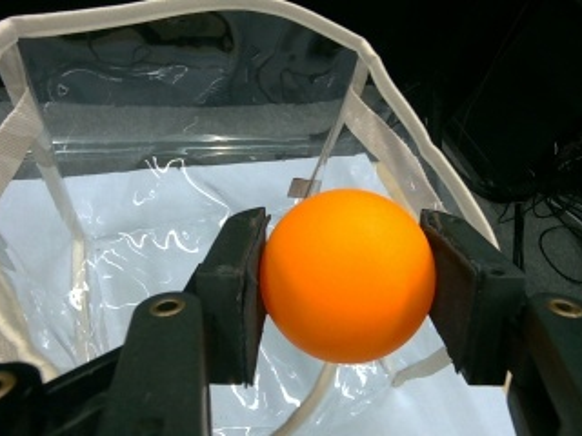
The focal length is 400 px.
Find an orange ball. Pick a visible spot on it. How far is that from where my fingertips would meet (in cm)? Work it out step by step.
Where the fingertips would meet: at (341, 247), depth: about 11.2 cm
Orange ball: at (346, 262), depth: about 8.4 cm
Ahead = object depth - fingertip depth = 8.4 - 11.2 = -2.8 cm
Right of the fingertips: about -0.1 cm
Down from the fingertips: about 0.1 cm
Distance = sqrt(ahead^2 + right^2 + down^2) = sqrt((-2.8)^2 + (-0.1)^2 + 0.1^2) = 2.8 cm
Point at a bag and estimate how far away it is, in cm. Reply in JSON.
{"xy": [135, 118], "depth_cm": 31.2}
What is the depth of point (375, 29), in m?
1.24
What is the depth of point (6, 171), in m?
0.20
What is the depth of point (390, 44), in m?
1.28
